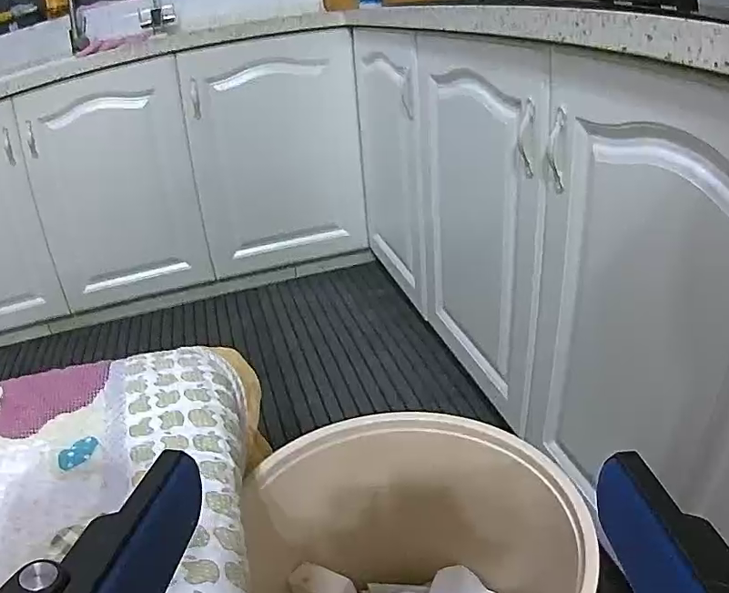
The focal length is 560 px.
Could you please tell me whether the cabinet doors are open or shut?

They are all shut.

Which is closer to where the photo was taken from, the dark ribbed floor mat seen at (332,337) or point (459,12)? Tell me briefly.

Going with point (459,12).

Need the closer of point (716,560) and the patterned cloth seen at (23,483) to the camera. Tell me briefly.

Closer: point (716,560)

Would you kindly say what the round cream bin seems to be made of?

The bin seems to be made of plastic.

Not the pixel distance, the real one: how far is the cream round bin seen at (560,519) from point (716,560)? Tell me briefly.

Best guess: 336 millimeters.

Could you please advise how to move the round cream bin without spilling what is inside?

Hold it firmly by the rim and keep it upright while moving it slowly.

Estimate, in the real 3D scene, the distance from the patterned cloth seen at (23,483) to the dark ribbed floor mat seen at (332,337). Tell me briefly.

1059 millimeters

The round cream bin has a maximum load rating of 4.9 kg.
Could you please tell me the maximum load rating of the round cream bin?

The round cream bin has a maximum load rating of 4.9 kg.

